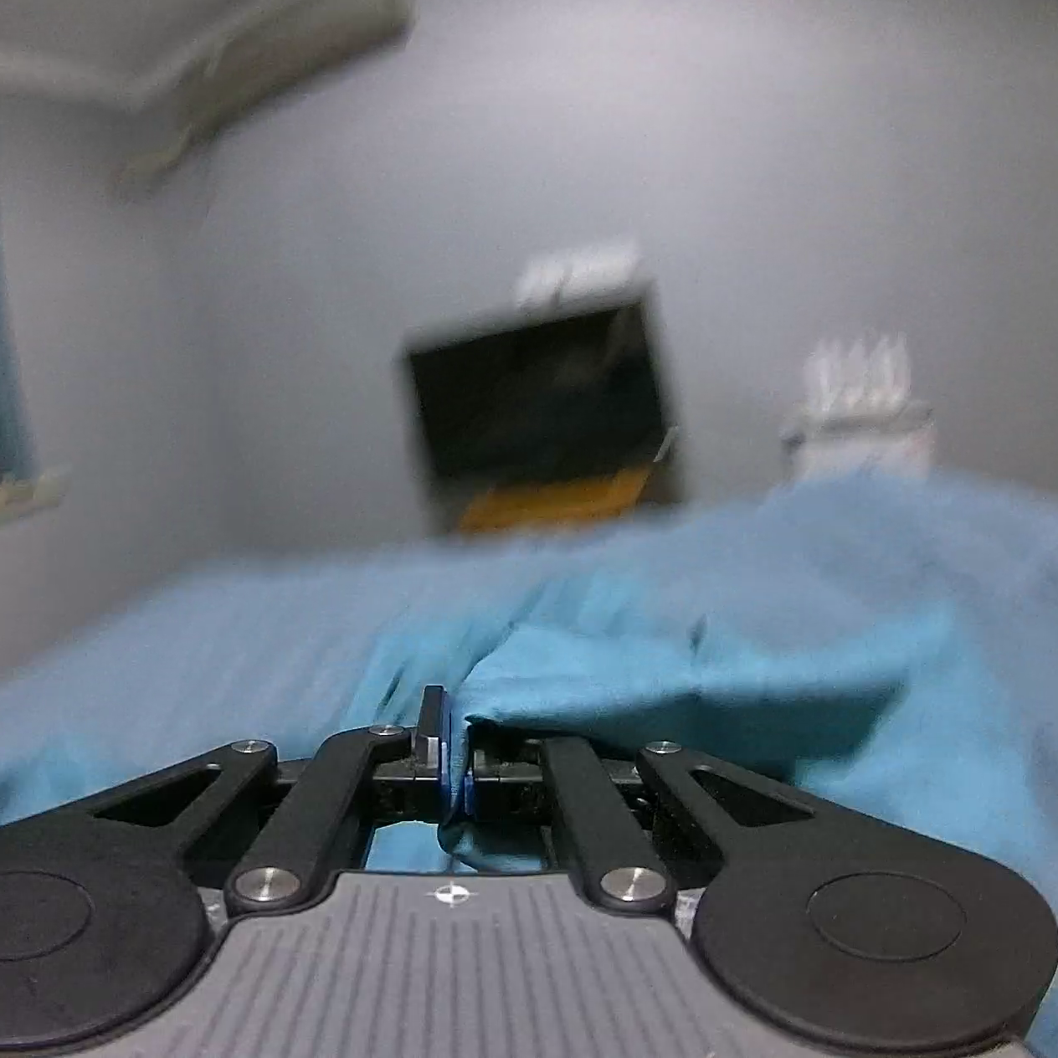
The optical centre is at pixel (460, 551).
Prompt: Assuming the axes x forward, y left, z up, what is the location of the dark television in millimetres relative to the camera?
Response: (1894, -306, 474)

